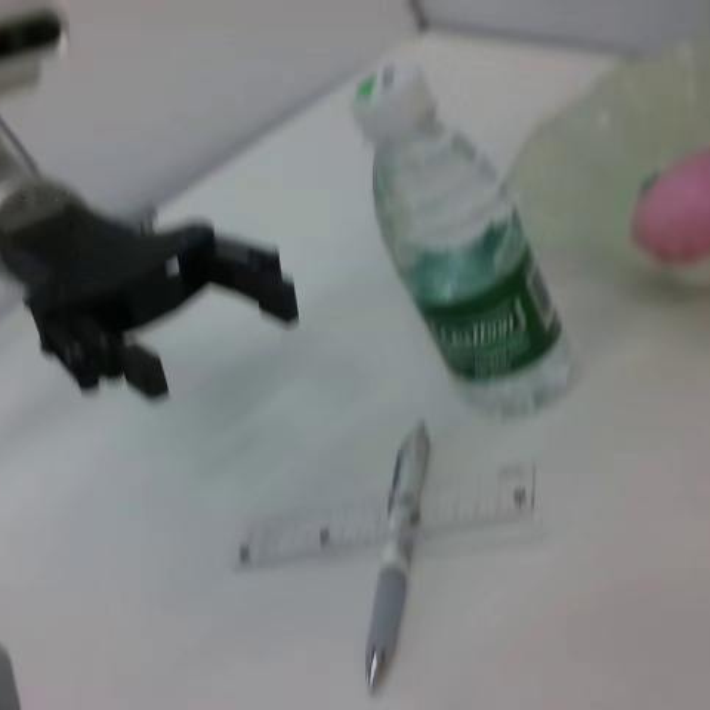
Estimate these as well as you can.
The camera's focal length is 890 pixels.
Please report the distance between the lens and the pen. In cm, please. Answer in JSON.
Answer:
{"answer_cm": 45}
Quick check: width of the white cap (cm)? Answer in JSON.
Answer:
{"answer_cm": 3}
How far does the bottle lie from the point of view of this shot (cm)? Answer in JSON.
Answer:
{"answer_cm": 38}
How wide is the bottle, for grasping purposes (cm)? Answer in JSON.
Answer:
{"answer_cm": 6}
